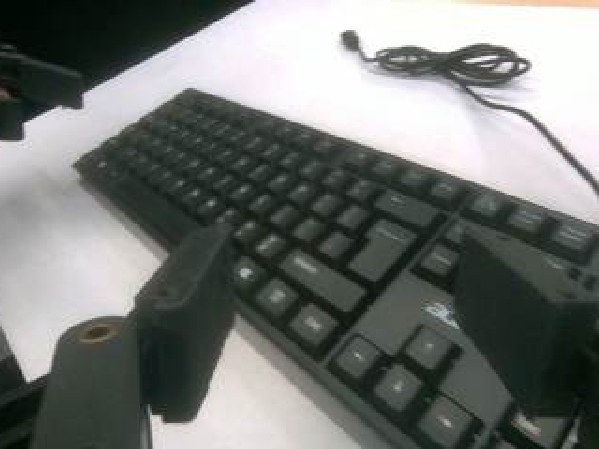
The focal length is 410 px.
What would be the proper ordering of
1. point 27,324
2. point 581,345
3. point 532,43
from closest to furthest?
1. point 581,345
2. point 27,324
3. point 532,43

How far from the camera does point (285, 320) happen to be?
0.592 ft

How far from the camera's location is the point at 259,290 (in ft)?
0.644

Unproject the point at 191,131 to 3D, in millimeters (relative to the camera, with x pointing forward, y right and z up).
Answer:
(320, -84, 73)

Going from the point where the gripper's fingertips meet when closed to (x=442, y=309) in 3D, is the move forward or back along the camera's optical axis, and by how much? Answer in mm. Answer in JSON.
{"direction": "forward", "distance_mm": 53}

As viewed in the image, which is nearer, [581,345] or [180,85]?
[581,345]

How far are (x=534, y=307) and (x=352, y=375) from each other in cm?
10.2

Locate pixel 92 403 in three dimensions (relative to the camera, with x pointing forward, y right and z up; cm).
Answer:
(5.1, -2.6, -2.2)

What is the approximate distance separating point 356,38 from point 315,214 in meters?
0.265

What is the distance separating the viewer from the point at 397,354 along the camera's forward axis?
0.158 meters

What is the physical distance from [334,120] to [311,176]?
0.322 ft

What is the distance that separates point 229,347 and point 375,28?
377 mm

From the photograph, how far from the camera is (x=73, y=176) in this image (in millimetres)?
355

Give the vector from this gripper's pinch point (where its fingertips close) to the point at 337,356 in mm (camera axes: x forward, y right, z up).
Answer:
(49, 4, -46)

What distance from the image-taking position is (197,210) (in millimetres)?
246

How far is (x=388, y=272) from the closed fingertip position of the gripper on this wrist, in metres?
0.077

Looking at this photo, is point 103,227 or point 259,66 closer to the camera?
point 103,227

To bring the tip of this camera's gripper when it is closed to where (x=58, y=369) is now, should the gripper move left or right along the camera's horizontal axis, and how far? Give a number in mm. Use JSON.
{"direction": "left", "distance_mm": 45}

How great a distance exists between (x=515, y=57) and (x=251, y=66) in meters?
0.259

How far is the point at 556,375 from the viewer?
0.063 m

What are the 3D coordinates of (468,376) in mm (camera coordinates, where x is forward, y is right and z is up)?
(144, 61, -55)

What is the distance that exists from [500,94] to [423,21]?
6.86 inches

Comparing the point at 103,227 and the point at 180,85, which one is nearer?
the point at 103,227

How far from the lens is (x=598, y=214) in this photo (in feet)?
0.653

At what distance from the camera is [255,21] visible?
1.795 feet

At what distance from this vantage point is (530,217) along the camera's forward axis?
181mm

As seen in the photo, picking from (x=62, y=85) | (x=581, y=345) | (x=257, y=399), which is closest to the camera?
(x=581, y=345)
